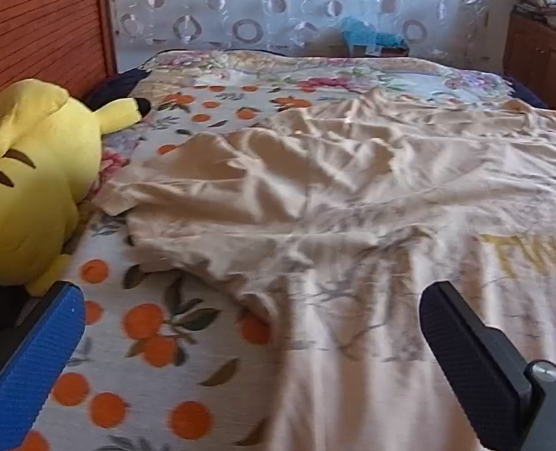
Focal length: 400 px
nearer of the surface at <85, 412> and the surface at <486, 35>	the surface at <85, 412>
the surface at <380, 350> distance from the surface at <277, 12>	2042 millimetres
the surface at <343, 38> depth value	1956 millimetres
distance camera to the surface at <199, 330>	214 millimetres
direct distance the surface at <90, 83>–the surface at <343, 38>	1422 millimetres
